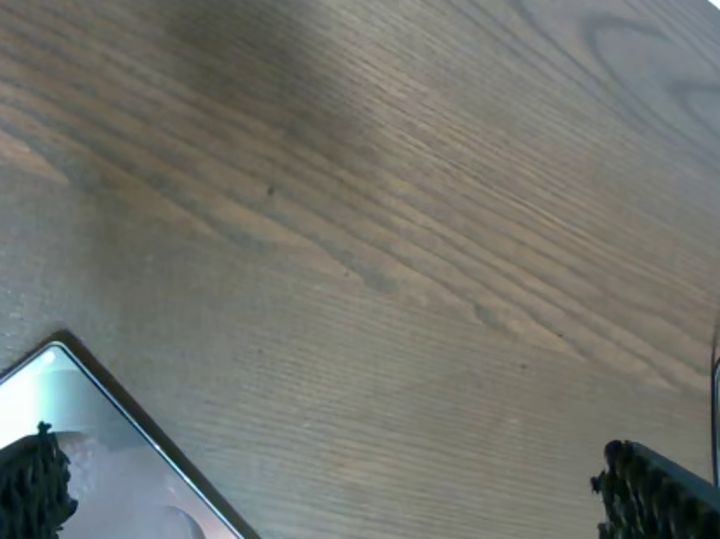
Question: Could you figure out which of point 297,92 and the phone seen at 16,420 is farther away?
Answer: Point 297,92

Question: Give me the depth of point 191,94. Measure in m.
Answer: 0.292m

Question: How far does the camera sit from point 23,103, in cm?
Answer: 25.6cm

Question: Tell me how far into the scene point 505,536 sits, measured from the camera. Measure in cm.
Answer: 35.7cm

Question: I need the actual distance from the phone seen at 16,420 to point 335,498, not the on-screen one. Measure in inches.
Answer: 6.4in

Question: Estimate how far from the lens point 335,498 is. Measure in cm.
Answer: 30.7cm

